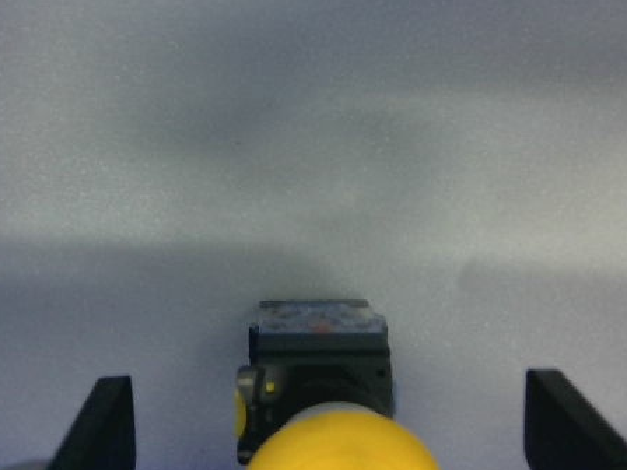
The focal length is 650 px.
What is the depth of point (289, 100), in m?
0.211
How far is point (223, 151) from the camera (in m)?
0.212
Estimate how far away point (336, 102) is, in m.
0.211
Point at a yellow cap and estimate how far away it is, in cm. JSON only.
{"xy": [332, 451], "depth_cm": 13.5}
